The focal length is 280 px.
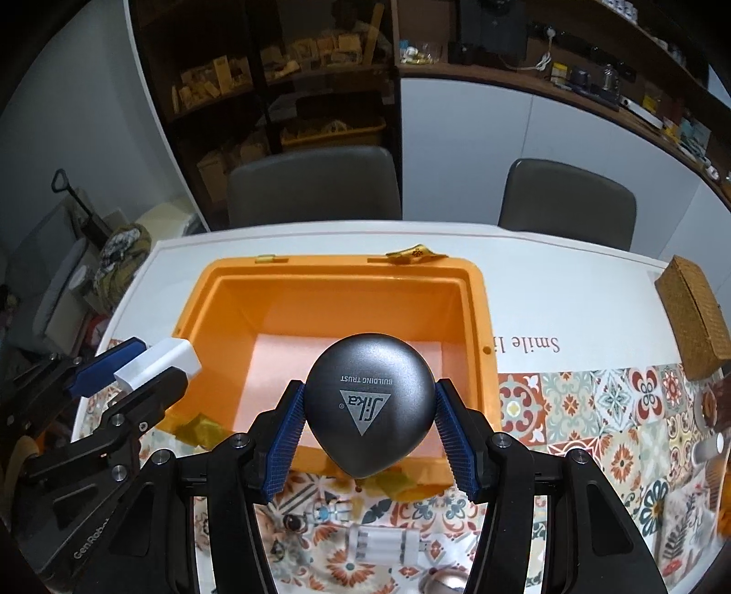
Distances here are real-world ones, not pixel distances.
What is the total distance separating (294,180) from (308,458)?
531mm

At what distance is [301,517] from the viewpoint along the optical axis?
25.4cm

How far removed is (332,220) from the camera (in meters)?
0.57

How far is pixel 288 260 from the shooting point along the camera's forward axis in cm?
27.3

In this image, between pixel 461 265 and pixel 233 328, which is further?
pixel 233 328

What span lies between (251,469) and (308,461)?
0.371 feet

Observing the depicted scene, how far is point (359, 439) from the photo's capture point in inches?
3.97

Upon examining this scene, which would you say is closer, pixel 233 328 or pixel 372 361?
pixel 372 361

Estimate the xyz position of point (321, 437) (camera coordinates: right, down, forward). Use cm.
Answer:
(-2.0, 5.0, 10.6)

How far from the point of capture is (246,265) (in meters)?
0.28

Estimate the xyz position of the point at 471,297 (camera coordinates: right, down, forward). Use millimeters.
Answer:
(89, -15, 236)

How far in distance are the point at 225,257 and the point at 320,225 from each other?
20.6cm

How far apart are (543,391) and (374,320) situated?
0.25 m

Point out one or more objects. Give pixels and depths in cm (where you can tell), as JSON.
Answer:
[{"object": "charger", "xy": [160, 361], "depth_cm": 11.8}, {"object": "grey rounded case", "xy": [367, 402], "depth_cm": 10.2}, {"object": "woven box", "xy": [691, 315]}]

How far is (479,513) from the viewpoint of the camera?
24.3 cm

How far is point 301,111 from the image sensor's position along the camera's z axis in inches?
37.76

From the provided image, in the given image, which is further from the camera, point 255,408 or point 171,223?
point 171,223

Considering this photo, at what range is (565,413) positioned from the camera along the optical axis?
29.4 cm
